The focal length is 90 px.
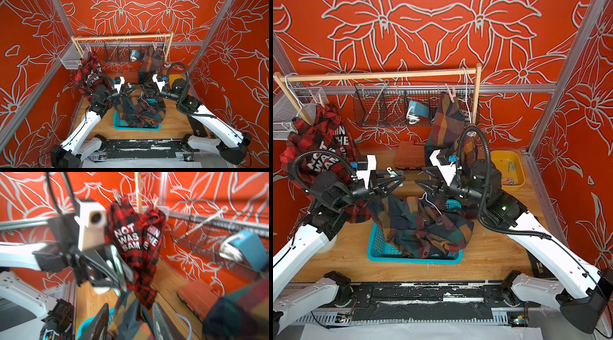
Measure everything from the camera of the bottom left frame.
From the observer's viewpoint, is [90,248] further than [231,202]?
No

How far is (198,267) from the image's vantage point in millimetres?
605

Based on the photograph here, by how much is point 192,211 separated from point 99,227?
1.963 ft

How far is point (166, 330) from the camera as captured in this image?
2.49 inches

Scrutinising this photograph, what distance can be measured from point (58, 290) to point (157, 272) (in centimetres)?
72.3

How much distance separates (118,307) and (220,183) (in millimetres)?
672

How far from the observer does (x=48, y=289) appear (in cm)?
66.4

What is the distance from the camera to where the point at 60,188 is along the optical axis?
0.482 metres

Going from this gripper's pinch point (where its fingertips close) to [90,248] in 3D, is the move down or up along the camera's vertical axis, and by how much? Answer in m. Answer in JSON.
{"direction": "up", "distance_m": 0.061}

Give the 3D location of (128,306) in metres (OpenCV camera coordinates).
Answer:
(-0.011, 0.183, 0.350)

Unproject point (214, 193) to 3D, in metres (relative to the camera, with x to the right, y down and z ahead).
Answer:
(0.388, -0.266, 0.441)

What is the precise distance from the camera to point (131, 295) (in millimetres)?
357

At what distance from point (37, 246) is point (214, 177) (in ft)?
2.388

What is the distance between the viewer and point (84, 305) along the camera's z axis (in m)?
0.546

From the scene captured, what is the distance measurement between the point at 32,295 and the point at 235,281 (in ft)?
2.826

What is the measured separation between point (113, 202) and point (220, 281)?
25.94 inches

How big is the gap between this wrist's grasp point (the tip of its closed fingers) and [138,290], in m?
0.481

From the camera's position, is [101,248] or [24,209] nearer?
[101,248]

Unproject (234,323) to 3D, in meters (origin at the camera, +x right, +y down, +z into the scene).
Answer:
(0.309, 0.195, 0.284)

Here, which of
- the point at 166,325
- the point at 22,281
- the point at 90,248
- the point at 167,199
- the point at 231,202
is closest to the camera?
the point at 166,325

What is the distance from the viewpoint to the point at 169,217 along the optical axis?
0.720 meters

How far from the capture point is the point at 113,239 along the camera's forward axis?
18.85 inches

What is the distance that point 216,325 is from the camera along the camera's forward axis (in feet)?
1.015

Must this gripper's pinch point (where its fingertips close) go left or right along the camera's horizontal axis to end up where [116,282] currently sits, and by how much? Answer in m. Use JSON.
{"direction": "left", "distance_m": 0.023}

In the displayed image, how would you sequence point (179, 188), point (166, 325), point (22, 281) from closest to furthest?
point (166, 325) → point (22, 281) → point (179, 188)

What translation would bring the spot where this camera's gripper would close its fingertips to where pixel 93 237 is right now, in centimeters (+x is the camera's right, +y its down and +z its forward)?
(-7.4, -8.1, 8.7)

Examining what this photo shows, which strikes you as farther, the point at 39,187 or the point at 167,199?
the point at 167,199
